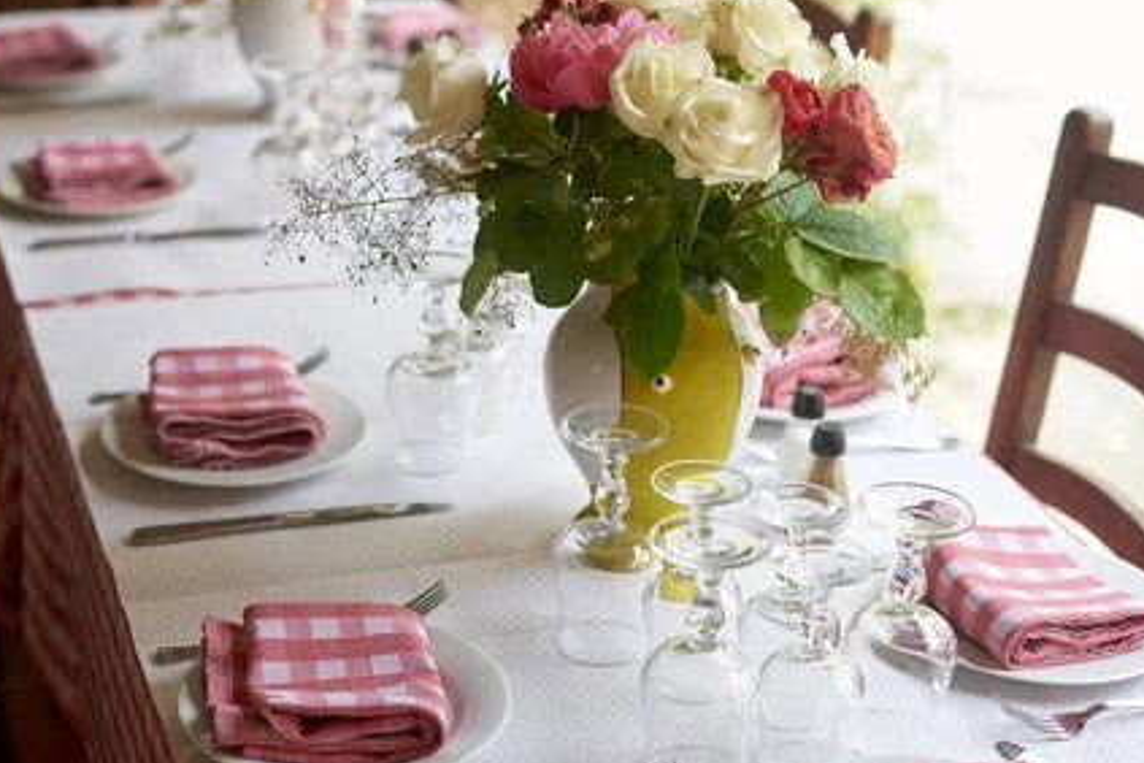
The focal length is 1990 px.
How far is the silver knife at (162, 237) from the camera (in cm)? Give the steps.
Edges: (26, 244), (268, 228)
Real size across the view ≈ 28.4 cm
Apparent size = sqrt((268 - 26)^2 + (244 - 228)^2) = 243 px
Distance from the camera = focal length * real size / apparent size = 1990 * 28.4 / 243 = 232.6 cm
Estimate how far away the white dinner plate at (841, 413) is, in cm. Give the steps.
Edges: (756, 415), (907, 402)
Real size across the view ≈ 14.3 cm
Apparent size = sqrt((907 - 756)^2 + (415 - 402)^2) = 152 px
Distance from the camera = focal length * real size / apparent size = 1990 * 14.3 / 152 = 187.2 cm
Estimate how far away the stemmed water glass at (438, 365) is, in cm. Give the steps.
Edges: (427, 252), (439, 474)
Real size across the view ≈ 19.9 cm
Apparent size = sqrt((439 - 427)^2 + (474 - 252)^2) = 222 px
Distance from the camera = focal length * real size / apparent size = 1990 * 19.9 / 222 = 178.4 cm
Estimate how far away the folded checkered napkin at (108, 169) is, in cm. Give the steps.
Edges: (17, 172), (175, 172)
Real size across the view ≈ 19.4 cm
Apparent size = 175 - 17 = 158 px
Distance from the camera = focal length * real size / apparent size = 1990 * 19.4 / 158 = 244.3 cm
